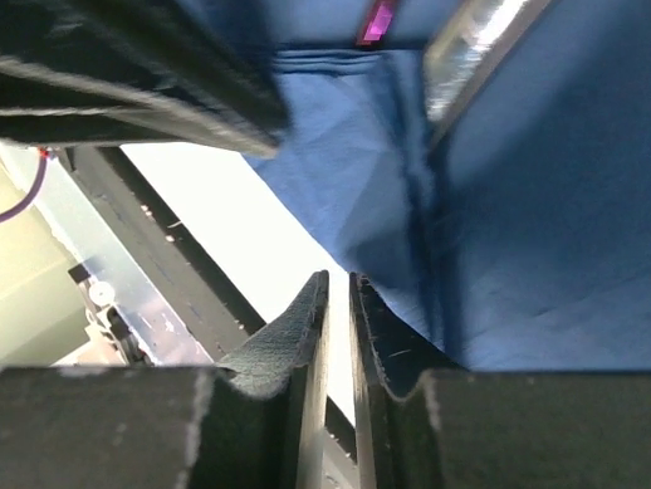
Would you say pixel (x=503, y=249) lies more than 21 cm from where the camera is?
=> no
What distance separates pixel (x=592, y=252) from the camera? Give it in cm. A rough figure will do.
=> I'd estimate 10 cm.
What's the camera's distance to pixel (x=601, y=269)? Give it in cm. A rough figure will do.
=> The camera is 10 cm from pixel (x=601, y=269).
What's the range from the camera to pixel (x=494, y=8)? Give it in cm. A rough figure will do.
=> Roughly 9 cm.
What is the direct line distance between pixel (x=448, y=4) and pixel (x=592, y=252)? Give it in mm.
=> Just about 58 mm.
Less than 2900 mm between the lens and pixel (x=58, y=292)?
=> yes
